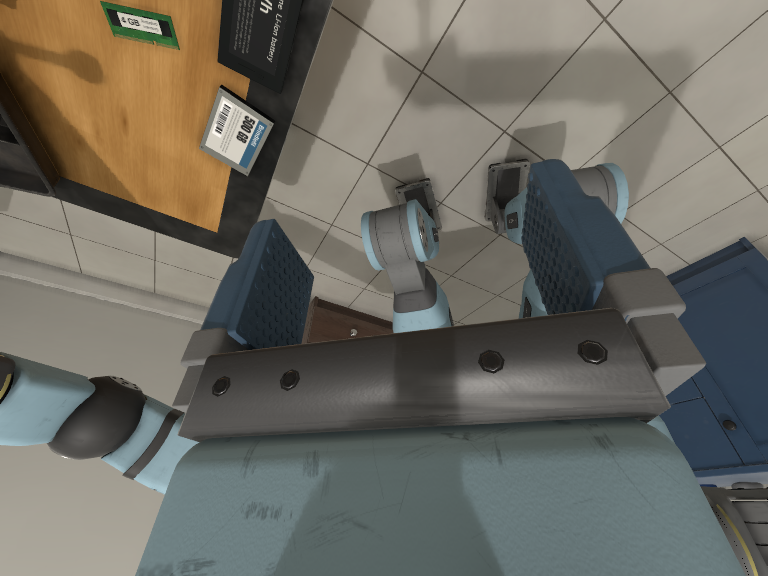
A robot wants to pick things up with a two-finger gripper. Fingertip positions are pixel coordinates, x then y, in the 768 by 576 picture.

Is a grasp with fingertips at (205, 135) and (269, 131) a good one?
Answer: No

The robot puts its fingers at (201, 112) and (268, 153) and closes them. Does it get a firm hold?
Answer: Yes

